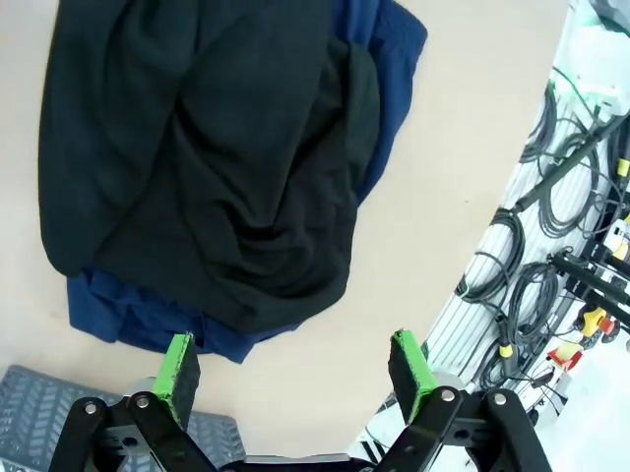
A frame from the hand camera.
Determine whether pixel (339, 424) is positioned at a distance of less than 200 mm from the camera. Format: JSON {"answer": false}
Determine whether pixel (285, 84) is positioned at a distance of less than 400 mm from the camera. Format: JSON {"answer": true}
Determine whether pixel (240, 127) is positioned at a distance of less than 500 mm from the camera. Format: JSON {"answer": true}
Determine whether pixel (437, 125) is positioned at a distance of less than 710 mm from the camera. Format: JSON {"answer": true}
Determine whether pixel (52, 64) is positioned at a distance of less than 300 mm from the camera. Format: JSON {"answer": true}
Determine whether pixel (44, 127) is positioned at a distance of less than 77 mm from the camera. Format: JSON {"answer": false}
